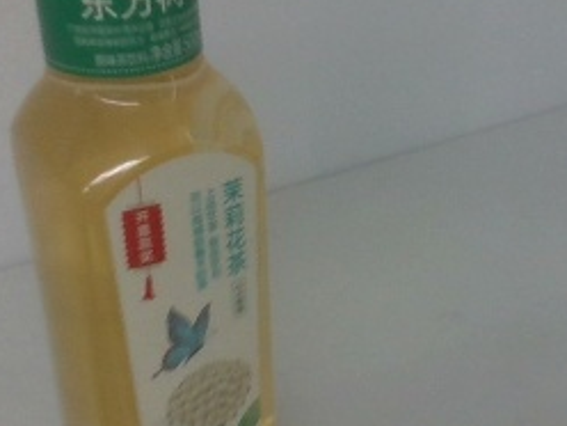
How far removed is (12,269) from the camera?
0.485m

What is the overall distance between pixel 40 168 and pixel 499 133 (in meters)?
0.356

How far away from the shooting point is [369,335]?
1.394ft

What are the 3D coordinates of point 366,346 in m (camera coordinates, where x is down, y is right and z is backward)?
(0.055, 0.034, -0.419)

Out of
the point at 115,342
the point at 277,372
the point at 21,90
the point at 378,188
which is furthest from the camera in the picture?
the point at 378,188

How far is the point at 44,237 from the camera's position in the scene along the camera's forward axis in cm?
28.6

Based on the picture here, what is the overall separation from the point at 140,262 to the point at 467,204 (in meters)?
0.269

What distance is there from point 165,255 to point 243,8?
0.755ft

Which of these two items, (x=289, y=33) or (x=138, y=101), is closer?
(x=138, y=101)

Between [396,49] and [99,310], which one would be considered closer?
[99,310]

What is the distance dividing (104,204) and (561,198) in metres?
0.306

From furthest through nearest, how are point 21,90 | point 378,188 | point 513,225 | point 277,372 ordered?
point 378,188, point 513,225, point 21,90, point 277,372

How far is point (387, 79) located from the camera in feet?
1.781

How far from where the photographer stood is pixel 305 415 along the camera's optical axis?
1.260 ft

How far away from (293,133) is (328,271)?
0.294ft

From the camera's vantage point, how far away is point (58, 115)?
272 millimetres

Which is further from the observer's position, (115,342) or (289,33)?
(289,33)

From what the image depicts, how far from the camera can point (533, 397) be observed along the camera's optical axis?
1.253 feet

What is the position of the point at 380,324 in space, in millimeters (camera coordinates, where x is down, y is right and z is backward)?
(47, 41, -432)

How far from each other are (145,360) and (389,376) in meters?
0.136

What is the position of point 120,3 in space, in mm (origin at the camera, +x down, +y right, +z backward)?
(-50, -39, -257)

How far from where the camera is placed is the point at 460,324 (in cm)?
42.8

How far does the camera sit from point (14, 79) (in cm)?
44.4
